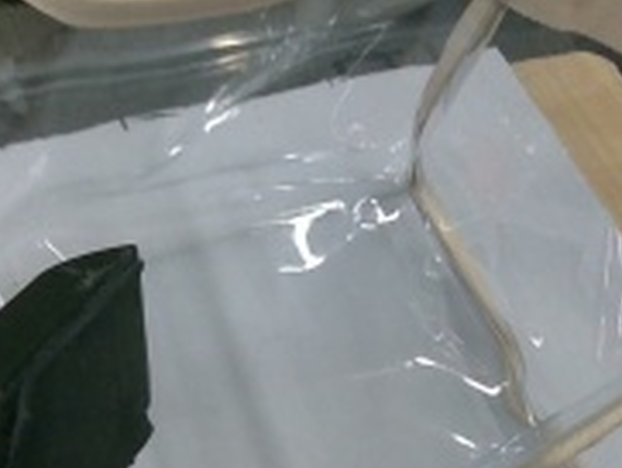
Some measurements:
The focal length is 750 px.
### In this picture, how far from the camera is the spot at pixel (589, 129)? Round it.
Roughly 46 centimetres

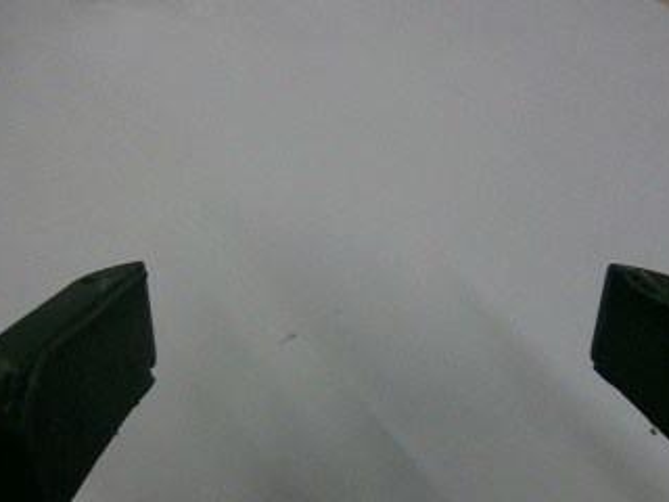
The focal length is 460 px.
### In this picture, how far from the camera is the spot at pixel (329, 427)? Round it.
Roughly 14 centimetres

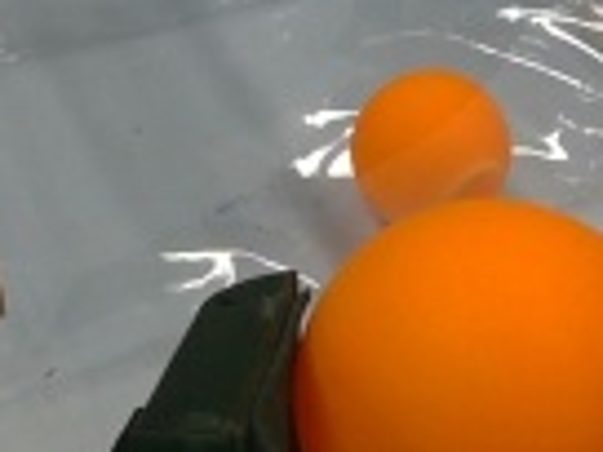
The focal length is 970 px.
### In this picture, how far from the camera is the spot at pixel (250, 383)? Round it.
Roughly 7 centimetres

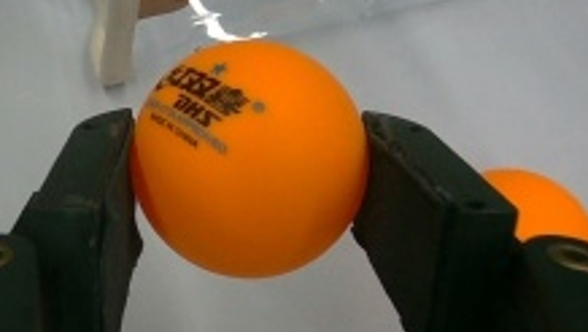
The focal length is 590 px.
### In this picture, how far from the camera is the spot at pixel (381, 82)? Round it.
Roughly 21 centimetres

